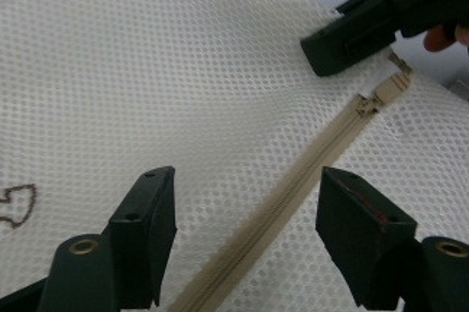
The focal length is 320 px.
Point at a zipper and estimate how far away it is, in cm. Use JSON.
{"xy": [209, 288], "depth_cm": 12.9}
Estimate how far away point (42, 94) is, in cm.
17.4
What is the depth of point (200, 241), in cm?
13.3
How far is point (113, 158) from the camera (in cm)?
16.5
